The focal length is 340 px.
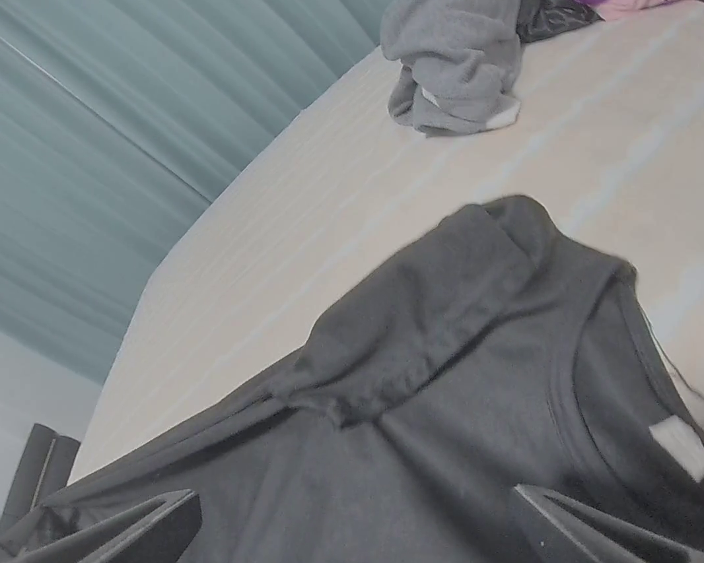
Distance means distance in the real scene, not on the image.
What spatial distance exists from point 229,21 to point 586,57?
1.340 metres

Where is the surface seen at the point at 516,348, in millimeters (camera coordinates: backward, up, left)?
(-154, -31, -80)

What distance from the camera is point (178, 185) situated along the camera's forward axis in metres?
1.429

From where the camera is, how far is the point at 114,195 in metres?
1.371

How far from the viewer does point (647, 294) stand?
0.127 metres

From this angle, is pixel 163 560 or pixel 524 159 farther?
pixel 524 159

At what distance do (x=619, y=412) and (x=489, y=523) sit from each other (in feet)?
0.225

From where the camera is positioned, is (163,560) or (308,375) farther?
(308,375)

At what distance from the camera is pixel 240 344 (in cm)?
35.4

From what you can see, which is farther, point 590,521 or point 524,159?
point 524,159

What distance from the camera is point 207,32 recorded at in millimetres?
1115

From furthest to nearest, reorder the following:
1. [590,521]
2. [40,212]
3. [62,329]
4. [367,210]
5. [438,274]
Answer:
[62,329] → [40,212] → [367,210] → [438,274] → [590,521]

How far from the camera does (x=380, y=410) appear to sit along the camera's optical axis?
17.9cm

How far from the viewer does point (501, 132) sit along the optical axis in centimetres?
27.4

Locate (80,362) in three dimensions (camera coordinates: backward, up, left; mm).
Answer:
(-1868, -489, 1826)

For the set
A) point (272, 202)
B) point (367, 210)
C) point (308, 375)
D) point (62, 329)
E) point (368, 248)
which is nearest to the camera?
point (308, 375)

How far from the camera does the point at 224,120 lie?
132.4 centimetres

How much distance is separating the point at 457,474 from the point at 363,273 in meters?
0.177

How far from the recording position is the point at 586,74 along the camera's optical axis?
0.807 ft

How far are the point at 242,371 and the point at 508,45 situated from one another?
0.444 meters

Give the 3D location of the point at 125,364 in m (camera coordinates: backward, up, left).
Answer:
(-0.755, -0.197, 0.581)

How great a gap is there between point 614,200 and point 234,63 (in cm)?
145.6

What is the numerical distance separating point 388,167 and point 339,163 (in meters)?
0.137
